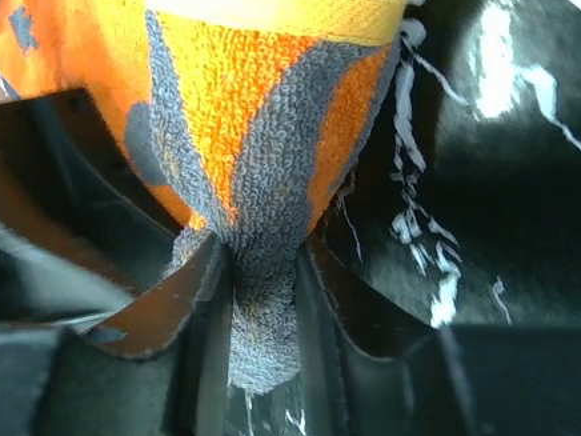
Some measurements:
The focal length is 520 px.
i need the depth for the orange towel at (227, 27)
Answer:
Around 10.2 centimeters.
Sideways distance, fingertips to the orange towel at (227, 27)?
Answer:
0.6 centimeters to the left.
